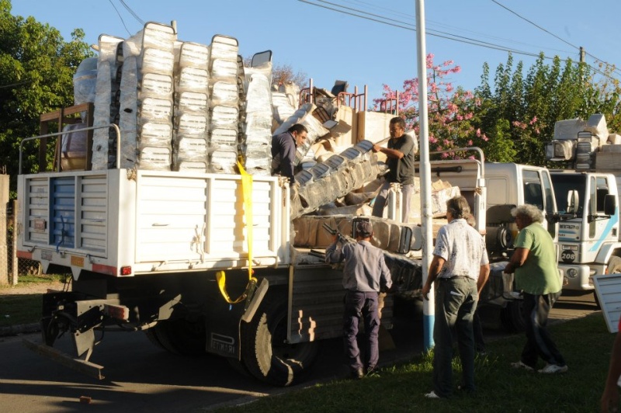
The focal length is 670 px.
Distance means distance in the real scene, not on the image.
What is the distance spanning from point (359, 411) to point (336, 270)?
1988 mm

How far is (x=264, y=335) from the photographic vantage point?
6.82 m

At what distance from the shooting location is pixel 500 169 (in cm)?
1038

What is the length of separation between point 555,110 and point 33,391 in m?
17.8

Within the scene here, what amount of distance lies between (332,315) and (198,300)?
1.48 meters

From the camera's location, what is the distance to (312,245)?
8023 millimetres

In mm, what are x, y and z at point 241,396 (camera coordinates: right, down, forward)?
(-699, 1911, 6762)

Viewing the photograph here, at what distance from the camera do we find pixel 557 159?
13.9m

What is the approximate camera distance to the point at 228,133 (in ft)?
22.4

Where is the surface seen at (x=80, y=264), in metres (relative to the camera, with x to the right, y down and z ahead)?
(-2.17, 0.55, 6.34)

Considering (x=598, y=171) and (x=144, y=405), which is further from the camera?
(x=598, y=171)

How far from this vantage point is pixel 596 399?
593 centimetres

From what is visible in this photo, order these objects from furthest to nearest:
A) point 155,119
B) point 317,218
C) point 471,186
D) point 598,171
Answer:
1. point 598,171
2. point 471,186
3. point 317,218
4. point 155,119

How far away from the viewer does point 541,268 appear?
711cm

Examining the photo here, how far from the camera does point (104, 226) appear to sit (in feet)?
19.8

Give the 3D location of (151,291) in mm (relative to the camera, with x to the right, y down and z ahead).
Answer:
(-1590, 851, 6727)

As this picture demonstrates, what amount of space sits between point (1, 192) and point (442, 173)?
8.90m

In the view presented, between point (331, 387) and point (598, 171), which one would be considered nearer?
point (331, 387)

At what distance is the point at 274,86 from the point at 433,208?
327cm

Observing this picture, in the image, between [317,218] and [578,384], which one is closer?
[578,384]

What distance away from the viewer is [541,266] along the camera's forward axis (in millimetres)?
7109

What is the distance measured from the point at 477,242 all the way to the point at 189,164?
286 centimetres

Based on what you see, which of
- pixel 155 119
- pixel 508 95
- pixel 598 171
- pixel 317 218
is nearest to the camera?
pixel 155 119
